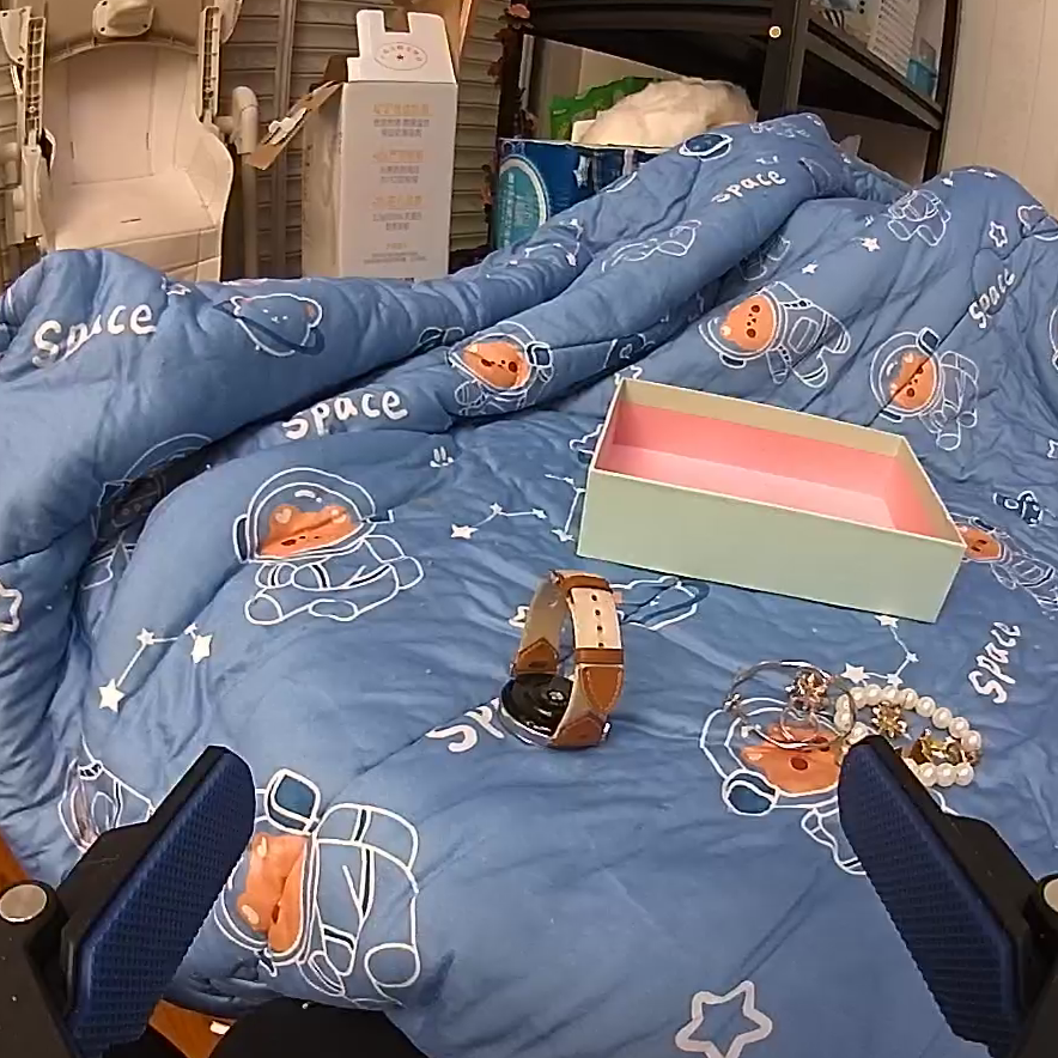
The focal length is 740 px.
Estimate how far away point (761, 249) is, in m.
0.595
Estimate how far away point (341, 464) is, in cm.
37.2
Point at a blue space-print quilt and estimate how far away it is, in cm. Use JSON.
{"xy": [266, 522], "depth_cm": 33.0}
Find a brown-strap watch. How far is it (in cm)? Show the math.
Pixel: (559, 705)
Opposite edges: (546, 744), (596, 575)
Span in pixels = sqrt((596 - 546)^2 + (744 - 575)^2) = 176 px
Real span ≈ 6.3 cm
Depth = focal length * real span / span in pixels = 740 * 6.3 / 176 = 26.5 cm
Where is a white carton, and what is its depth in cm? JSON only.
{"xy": [379, 127], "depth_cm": 60.6}
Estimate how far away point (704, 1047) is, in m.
0.159
